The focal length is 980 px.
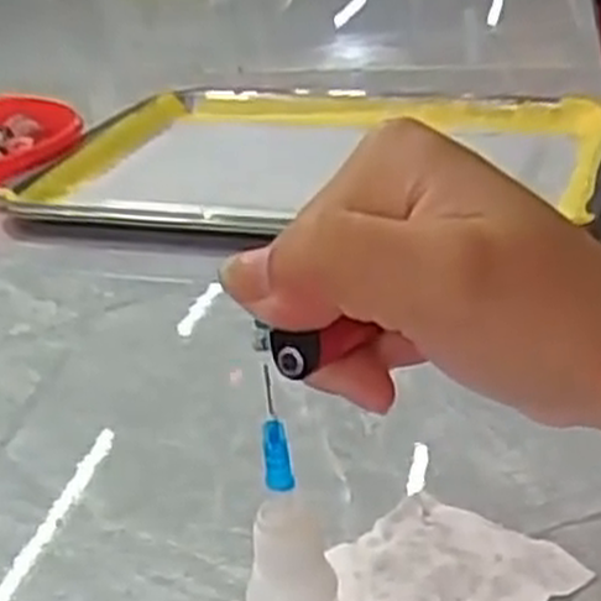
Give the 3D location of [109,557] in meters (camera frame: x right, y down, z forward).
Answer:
(-0.062, 0.083, 0.315)

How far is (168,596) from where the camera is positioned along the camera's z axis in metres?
0.29

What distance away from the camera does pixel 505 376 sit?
0.22m

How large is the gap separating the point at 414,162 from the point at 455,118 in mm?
521

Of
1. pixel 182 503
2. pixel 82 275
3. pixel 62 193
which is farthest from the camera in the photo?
pixel 62 193

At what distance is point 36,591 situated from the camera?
0.990ft

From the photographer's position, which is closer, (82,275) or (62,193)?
(82,275)

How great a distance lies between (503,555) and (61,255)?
1.145 feet

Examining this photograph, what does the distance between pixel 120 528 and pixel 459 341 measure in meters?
0.17

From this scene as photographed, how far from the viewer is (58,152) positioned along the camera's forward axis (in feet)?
2.20

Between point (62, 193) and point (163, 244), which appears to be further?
point (62, 193)

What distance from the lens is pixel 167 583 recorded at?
302 mm

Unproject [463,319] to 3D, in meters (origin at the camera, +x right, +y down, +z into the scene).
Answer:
(0.034, 0.004, 0.208)

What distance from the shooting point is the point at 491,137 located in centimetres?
68.9

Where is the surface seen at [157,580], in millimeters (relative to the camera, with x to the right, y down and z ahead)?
(-45, 88, 303)

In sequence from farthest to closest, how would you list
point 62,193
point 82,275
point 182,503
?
1. point 62,193
2. point 82,275
3. point 182,503

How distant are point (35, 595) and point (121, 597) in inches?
1.06

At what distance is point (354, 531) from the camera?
0.32 meters

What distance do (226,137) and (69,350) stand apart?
0.29m

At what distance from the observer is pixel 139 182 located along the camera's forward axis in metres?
0.63

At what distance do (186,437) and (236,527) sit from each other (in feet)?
0.21

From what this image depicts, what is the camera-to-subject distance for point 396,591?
0.935ft
